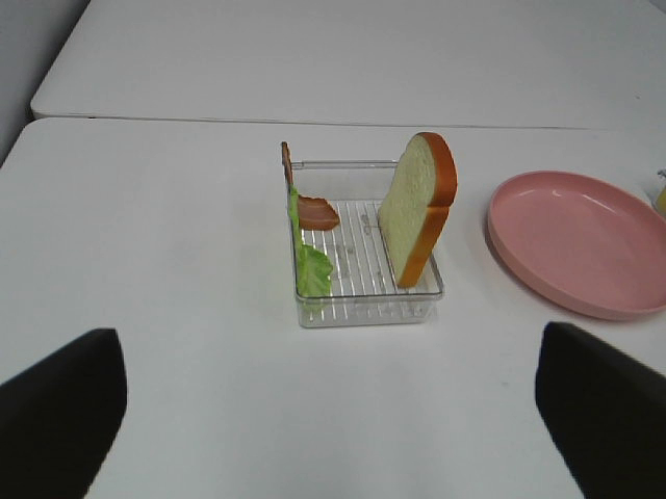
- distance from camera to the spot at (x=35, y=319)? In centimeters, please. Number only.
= 45.0
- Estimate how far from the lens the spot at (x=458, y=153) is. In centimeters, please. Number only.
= 68.8
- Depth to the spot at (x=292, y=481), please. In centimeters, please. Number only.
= 37.5
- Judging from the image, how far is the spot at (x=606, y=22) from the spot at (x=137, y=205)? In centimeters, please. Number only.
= 99.4
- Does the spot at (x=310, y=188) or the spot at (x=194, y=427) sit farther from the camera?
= spot at (x=310, y=188)
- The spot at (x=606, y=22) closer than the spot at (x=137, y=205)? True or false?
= false
